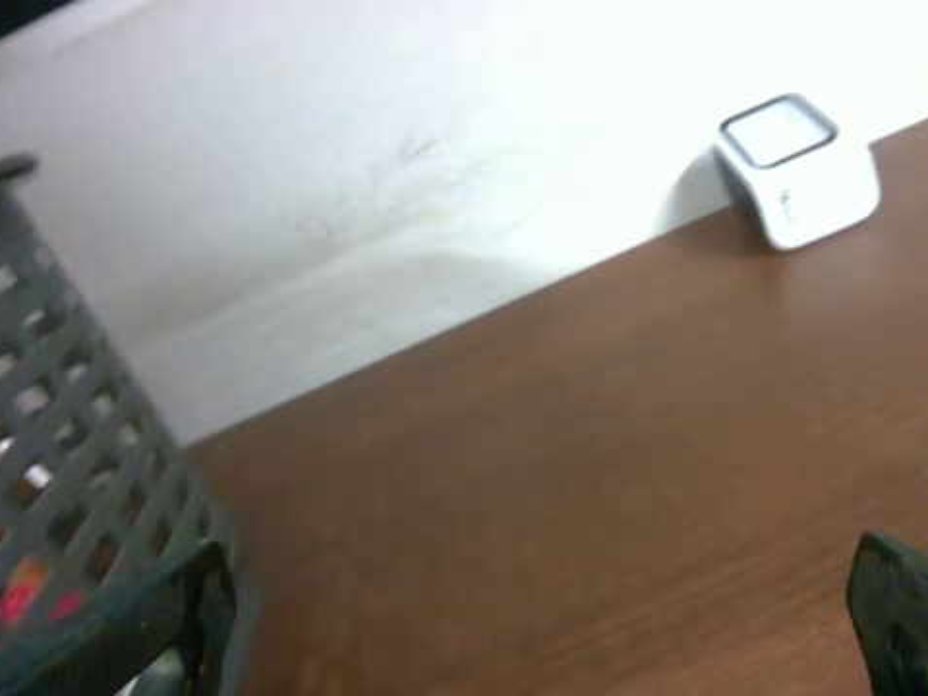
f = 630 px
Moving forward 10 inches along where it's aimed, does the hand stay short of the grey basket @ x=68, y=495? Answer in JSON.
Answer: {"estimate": false}
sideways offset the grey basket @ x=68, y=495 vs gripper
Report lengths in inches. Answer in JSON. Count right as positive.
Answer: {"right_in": -9.1}
